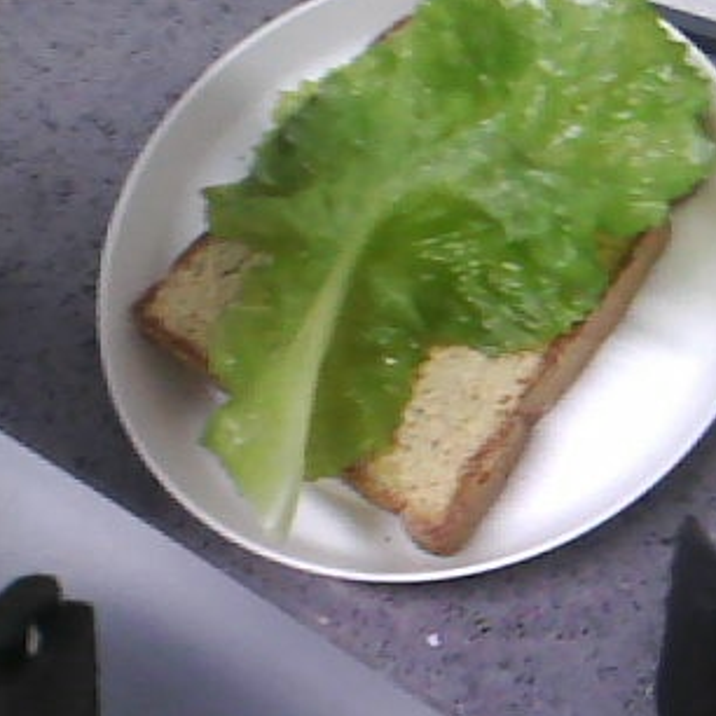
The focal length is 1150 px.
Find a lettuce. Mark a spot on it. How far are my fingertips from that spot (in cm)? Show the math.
Where the fingertips would meet: pixel (378, 651), depth ≈ 11.7 cm
Lettuce: pixel (431, 197), depth ≈ 28.3 cm
Ahead = object depth − fingertip depth = 28.3 − 11.7 = 16.6 cm
Right of the fingertips ≈ 1.7 cm
Down from the fingertips ≈ -6.6 cm
Straight-line distance = √(ahead² + right² + down²) = √(16.6² + 1.7² + (-6.6)²) = 17.9 cm
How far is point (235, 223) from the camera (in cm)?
31.8
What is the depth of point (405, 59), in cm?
32.2
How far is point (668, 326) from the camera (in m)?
0.294
